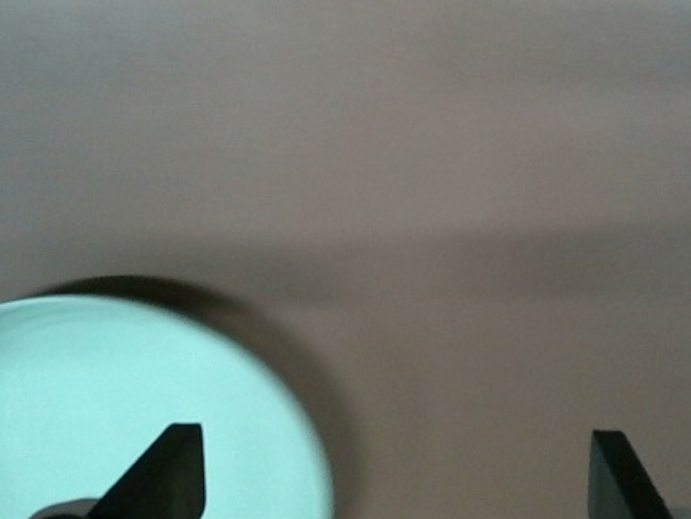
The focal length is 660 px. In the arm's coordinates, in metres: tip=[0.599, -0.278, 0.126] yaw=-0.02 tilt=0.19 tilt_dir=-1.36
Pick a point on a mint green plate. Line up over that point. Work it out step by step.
Mint green plate: pixel (31, 399)
Going straight down, the gripper lands at: (402, 274)
Offset right in the image ≈ -0.171 m
Offset up in the image ≈ -0.053 m
Image right, in the arm's axes = (cos(yaw), sin(yaw)) = (cos(-0.02), sin(-0.02)) = (1.000, -0.020)
Image up, in the arm's axes = (-sin(yaw), cos(yaw)) = (0.020, 1.000)
Move = offset right · image right + offset up · image up = -0.171 · (1.000, -0.020) + (-0.053) · (0.020, 1.000) = (-0.172, -0.050) m
New position = tip + move = (0.599, -0.278) + (-0.172, -0.050) = (0.427, -0.328) m
Distance to move = √((-0.172)² + (-0.050)²) = 0.179 m
Lined up already (within 0.02 m)? 0.179 ≥ 0.02, so no
